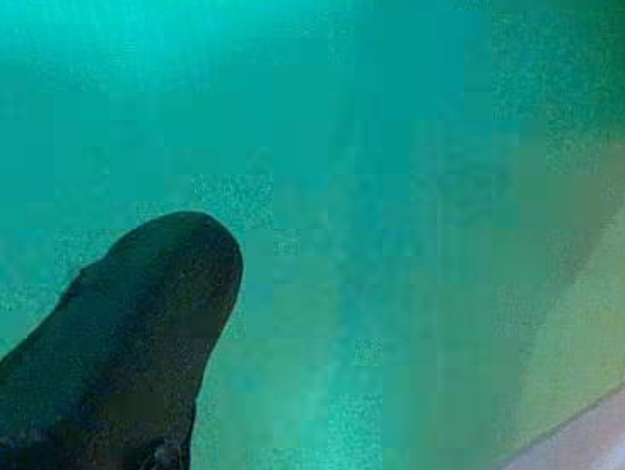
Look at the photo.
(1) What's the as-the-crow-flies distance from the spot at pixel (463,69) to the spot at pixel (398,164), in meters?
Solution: approx. 0.032 m
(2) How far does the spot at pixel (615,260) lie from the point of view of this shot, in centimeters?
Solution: approx. 28.1 cm
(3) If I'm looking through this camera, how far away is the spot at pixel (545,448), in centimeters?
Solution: approx. 34.3 cm
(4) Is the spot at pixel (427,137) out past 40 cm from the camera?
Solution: nope
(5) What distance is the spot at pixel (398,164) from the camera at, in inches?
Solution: approx. 7.7 in
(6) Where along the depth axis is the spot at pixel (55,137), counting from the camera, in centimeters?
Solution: approx. 14.3 cm
